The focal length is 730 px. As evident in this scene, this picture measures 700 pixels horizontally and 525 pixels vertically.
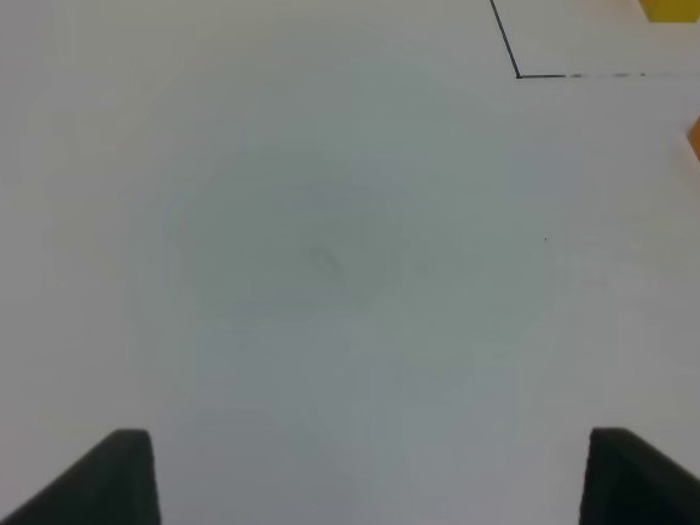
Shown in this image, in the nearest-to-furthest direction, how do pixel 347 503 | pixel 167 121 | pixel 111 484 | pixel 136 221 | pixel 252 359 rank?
pixel 111 484 → pixel 347 503 → pixel 252 359 → pixel 136 221 → pixel 167 121

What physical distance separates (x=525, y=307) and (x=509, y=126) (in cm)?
14.2

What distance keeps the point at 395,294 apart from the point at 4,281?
206mm

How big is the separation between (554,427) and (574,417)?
0.013 meters

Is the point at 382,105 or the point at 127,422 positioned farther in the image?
the point at 382,105

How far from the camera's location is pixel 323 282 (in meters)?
0.402

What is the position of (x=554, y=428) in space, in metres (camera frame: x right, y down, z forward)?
(0.101, 0.082, 0.360)

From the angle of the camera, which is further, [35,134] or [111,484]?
[35,134]

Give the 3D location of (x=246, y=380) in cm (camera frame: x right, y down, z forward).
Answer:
(-5.2, 5.9, 36.4)

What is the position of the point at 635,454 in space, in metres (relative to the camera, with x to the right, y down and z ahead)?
(0.041, 0.028, 0.106)

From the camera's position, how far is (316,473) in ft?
1.113

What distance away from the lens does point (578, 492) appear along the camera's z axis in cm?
9.6

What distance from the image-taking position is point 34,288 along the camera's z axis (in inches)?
15.19

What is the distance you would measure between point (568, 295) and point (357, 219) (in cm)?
12.7

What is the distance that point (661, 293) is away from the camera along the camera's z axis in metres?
0.415

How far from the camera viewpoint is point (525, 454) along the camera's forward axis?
10.8 cm

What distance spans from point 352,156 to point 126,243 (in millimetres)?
146

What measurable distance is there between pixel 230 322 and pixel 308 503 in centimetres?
10.3

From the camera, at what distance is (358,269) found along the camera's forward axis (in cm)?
40.9

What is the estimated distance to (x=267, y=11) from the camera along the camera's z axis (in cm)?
53.4

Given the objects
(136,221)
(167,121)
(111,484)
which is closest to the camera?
(111,484)

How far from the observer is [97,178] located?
0.432 m
